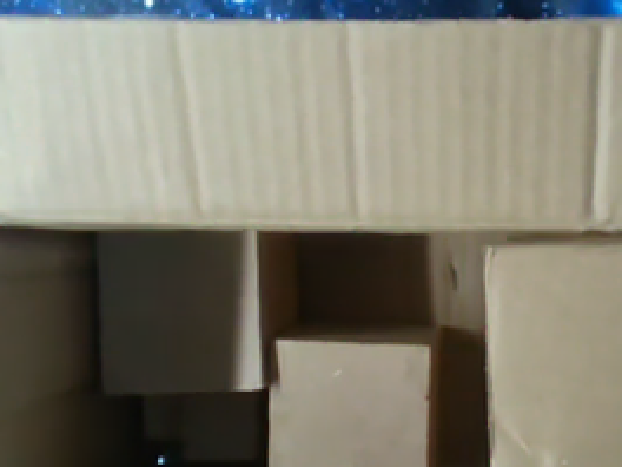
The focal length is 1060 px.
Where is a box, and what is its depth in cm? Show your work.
Pixel: (356, 387)
Endpoints: (272, 415), (435, 419)
Apparent size = sqrt((435 - 272)^2 + (419 - 415)^2) = 163 px
Physical size: about 5.8 cm
Depth = focal length * physical size / apparent size = 1060 * 5.8 / 163 = 37.7 cm
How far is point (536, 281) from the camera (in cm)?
29.1
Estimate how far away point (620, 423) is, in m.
0.29
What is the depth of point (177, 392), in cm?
37.5
